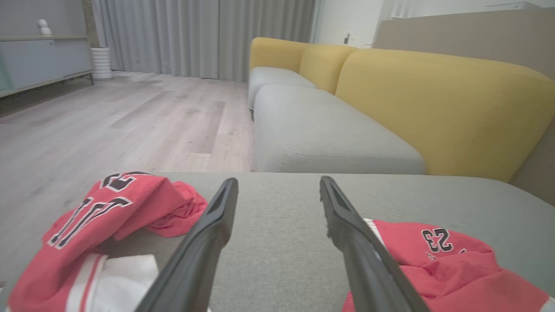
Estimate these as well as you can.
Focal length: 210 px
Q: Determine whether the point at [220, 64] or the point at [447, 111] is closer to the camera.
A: the point at [447, 111]
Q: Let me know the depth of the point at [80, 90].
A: 2.08 metres
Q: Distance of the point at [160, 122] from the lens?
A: 1.58 metres
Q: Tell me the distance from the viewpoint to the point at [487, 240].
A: 0.33 metres
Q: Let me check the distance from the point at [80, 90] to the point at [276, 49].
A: 2.17 metres
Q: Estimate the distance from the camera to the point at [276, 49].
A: 2.59 metres
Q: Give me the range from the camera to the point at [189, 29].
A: 3.06 metres
